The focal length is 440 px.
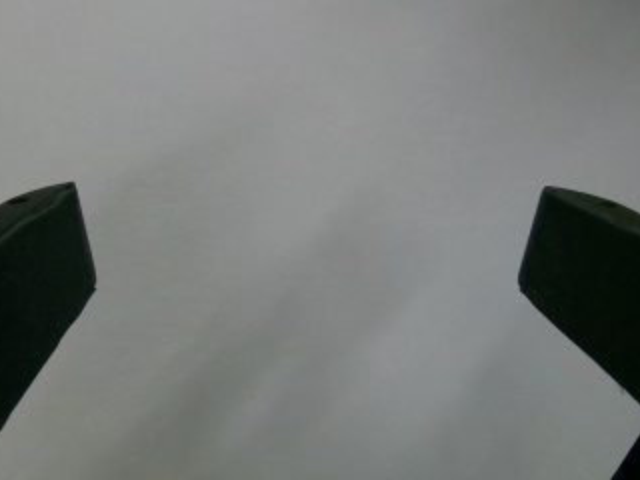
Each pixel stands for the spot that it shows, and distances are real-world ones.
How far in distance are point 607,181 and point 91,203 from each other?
0.229 meters

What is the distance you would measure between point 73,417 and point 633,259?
162 mm

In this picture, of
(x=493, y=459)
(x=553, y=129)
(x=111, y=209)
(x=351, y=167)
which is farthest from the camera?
(x=553, y=129)

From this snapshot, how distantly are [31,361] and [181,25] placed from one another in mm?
209

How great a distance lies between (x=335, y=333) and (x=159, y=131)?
121mm

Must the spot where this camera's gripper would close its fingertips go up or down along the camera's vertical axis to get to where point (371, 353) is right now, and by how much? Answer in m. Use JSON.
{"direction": "down", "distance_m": 0.046}

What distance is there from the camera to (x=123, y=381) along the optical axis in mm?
149

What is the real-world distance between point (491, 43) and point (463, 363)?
6.71 inches

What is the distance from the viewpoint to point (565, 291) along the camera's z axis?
0.271ft

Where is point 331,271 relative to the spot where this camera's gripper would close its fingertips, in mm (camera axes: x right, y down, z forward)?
(9, 17, 67)

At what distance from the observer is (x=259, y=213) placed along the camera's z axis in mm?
182

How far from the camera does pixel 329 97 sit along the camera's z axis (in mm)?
212

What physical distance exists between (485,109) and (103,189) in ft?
0.598

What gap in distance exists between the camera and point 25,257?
0.065 meters

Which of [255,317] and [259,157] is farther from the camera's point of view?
[259,157]

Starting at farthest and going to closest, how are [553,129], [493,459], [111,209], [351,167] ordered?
[553,129], [351,167], [111,209], [493,459]

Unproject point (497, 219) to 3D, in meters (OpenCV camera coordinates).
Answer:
(0.075, -0.009, 0.193)

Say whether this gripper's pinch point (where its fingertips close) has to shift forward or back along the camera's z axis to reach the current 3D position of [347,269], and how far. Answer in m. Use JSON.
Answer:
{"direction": "forward", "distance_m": 0.068}

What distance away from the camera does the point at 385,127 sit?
208 mm

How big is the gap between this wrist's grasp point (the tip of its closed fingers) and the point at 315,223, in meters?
0.076

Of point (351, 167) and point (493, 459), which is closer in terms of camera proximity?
point (493, 459)

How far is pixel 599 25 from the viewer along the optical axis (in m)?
0.251

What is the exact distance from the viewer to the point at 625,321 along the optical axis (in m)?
0.071

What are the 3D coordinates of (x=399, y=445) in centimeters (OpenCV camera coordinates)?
(2.7, 7.0, 15.1)

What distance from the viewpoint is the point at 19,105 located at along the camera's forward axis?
0.634 ft

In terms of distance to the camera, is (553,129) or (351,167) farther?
(553,129)

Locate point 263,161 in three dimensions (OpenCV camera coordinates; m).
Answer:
(-0.026, -0.035, 0.194)
